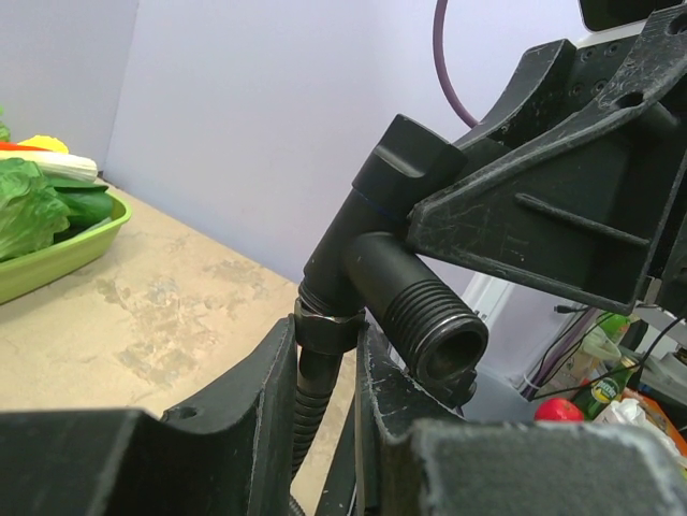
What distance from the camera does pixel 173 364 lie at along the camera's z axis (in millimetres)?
535

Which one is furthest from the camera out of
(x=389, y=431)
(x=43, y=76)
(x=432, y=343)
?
(x=43, y=76)

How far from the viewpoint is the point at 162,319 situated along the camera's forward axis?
0.60 metres

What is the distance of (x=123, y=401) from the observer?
460 millimetres

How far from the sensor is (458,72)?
0.72 meters

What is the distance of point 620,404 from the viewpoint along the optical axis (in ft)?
2.27

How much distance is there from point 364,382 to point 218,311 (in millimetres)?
619

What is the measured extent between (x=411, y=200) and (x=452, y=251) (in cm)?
1.8

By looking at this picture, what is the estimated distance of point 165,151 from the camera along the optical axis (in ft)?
2.93

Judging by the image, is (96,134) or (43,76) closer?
(43,76)

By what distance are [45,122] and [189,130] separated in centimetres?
24.7

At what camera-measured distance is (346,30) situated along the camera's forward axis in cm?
73.8

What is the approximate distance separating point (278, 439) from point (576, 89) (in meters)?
0.17

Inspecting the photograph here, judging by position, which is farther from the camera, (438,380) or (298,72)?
(298,72)

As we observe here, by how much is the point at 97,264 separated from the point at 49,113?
32.5cm

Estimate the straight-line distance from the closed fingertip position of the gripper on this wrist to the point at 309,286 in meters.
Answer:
0.02

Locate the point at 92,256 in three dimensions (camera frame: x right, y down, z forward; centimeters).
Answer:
(-38.4, -0.7, 61.8)

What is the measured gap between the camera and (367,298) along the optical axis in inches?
4.63

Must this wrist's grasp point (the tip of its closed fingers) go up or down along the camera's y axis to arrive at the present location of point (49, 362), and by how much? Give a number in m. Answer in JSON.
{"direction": "down", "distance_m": 0.088}

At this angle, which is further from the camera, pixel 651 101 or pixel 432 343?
pixel 651 101

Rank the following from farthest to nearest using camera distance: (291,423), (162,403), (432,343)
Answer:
1. (162,403)
2. (291,423)
3. (432,343)

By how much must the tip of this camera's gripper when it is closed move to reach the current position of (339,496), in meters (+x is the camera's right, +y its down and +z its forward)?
(-0.004, 0.245, 0.329)

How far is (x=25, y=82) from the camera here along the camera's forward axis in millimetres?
674

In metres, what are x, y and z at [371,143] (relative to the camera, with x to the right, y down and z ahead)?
(0.041, -0.222, 0.790)

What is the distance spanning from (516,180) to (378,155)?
1.60 inches

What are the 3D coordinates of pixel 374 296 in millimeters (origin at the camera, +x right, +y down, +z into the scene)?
(6, 9, 114)

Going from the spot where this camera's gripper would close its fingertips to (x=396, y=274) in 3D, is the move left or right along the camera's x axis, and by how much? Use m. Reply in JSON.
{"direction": "right", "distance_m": 0.020}
